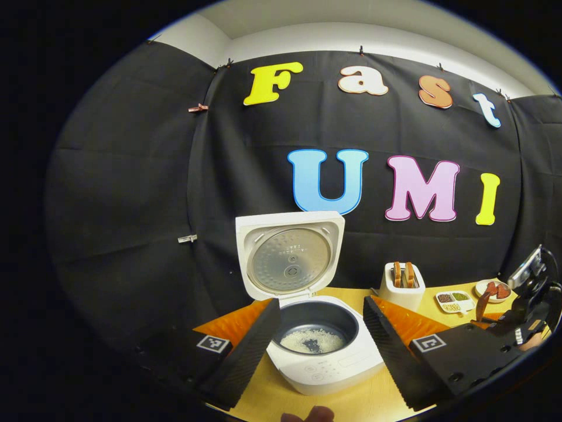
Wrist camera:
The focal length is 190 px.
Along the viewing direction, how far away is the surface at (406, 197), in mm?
Roughly 632 mm.
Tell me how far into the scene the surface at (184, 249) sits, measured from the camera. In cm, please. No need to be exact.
82 cm from the camera.
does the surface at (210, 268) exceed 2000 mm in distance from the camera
no
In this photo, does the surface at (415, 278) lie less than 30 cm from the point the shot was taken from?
no
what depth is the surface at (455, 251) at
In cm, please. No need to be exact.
55 cm from the camera.
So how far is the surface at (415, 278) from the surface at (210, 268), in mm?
Straight line: 912 mm.
